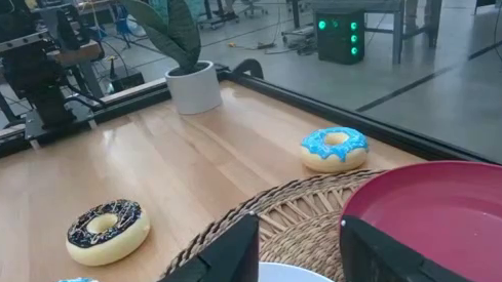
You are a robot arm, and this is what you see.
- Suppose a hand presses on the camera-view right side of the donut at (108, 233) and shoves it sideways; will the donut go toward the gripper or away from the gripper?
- Away from the gripper
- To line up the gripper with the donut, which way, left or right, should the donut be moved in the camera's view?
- Right
